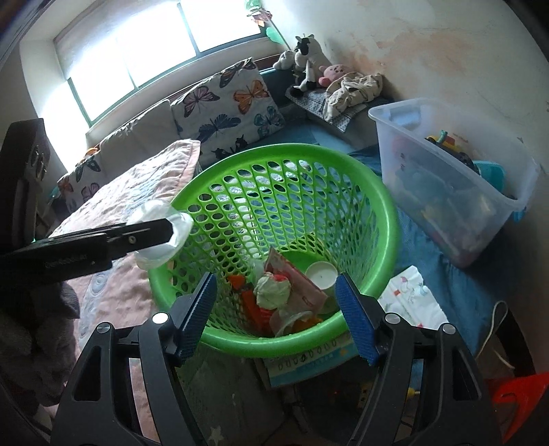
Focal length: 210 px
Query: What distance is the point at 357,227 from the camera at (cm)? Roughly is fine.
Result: The camera is 26cm from the point at 357,227.
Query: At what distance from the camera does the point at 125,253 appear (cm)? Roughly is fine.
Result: I'd estimate 11cm.
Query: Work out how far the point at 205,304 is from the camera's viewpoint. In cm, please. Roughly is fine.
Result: About 10cm from the camera.
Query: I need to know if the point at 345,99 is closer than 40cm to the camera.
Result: no
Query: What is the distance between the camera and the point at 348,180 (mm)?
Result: Maybe 247mm.
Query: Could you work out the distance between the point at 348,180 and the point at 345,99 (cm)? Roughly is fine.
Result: Best guess: 62cm.
